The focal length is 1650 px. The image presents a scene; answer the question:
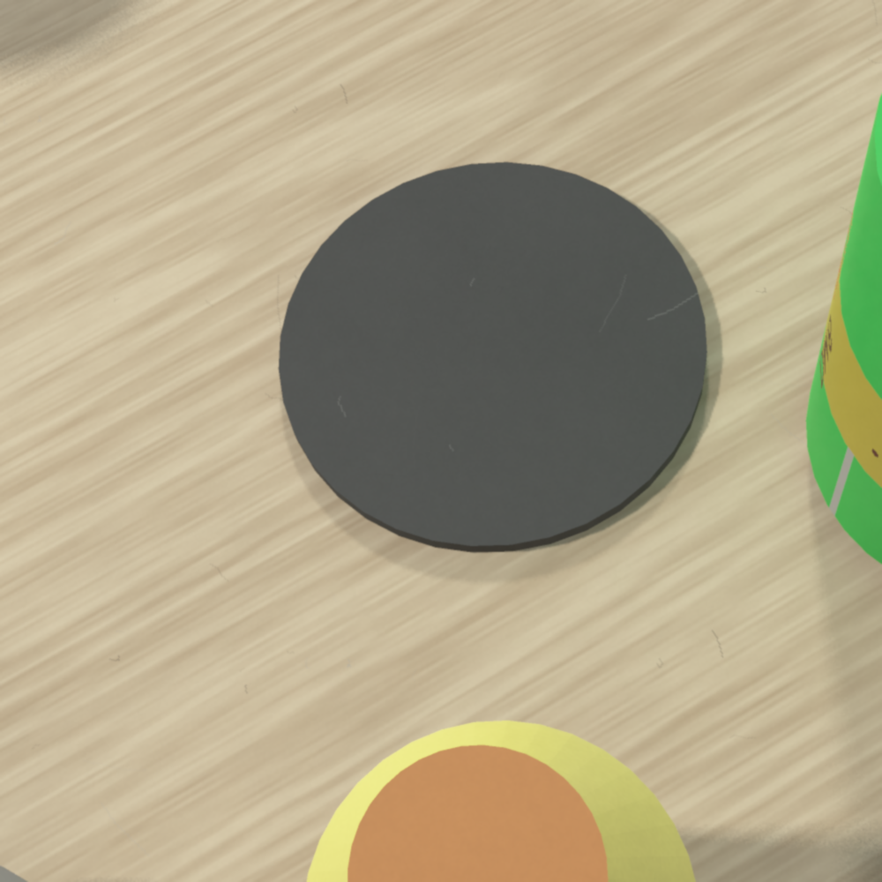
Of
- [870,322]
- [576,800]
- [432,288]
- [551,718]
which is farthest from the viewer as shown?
[432,288]

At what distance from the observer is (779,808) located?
30.3 centimetres

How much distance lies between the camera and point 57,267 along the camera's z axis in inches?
14.43

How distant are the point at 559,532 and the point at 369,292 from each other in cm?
6.8

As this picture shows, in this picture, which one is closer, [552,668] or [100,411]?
[552,668]

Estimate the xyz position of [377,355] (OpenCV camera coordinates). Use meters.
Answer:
(-0.013, -0.018, 0.345)

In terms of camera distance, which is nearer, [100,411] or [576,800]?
[576,800]

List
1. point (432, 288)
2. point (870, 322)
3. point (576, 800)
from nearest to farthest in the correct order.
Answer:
point (576, 800) < point (870, 322) < point (432, 288)

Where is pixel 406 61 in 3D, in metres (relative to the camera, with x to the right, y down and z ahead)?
(-0.008, -0.088, 0.379)

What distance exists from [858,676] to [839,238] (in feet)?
0.313

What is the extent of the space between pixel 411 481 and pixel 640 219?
3.00 inches

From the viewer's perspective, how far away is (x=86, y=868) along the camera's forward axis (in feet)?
1.023

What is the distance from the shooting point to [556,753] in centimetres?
22.1

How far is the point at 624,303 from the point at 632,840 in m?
0.155

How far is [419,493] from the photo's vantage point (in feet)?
1.086

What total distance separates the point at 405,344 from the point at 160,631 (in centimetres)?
7.8

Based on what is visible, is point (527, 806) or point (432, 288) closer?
point (527, 806)

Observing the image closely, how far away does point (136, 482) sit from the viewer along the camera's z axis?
34.3 centimetres

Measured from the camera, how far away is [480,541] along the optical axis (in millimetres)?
326

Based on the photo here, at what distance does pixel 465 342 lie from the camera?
34.4cm

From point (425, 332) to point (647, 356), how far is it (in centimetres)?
4.7

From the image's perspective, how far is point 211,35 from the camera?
1.273 feet

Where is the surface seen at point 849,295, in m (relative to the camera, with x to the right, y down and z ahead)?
(0.066, -0.023, 0.264)
